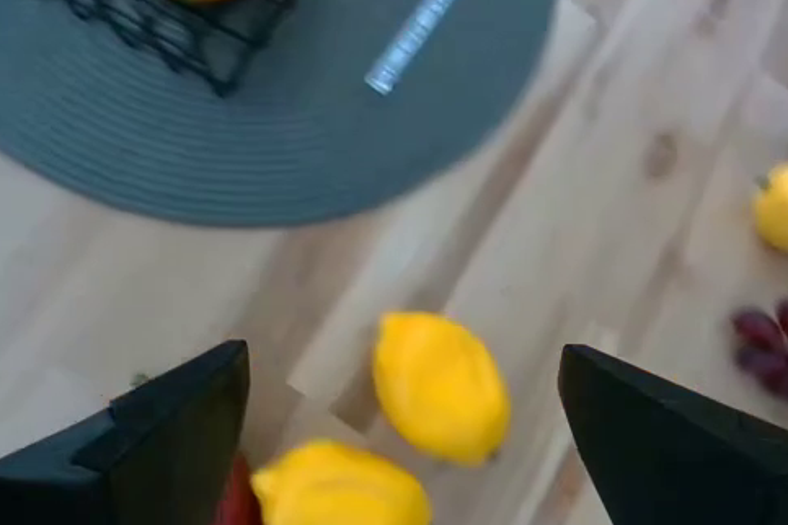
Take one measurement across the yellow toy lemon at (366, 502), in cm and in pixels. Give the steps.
Actual size ≈ 6.4 cm
Edge pixels: (260, 502), (428, 502)
Apparent size = 428 - 260 = 168 px
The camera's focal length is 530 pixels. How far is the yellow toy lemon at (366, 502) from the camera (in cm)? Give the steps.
Depth = focal length · actual size / apparent size = 530 · 6.4 / 168 = 20.2 cm
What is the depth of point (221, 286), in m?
0.242
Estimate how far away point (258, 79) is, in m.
0.266
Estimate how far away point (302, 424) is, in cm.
23.5
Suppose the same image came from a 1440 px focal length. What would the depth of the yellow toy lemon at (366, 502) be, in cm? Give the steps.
Depth = focal length · actual size / apparent size = 1440 · 6.4 / 168 = 54.9 cm
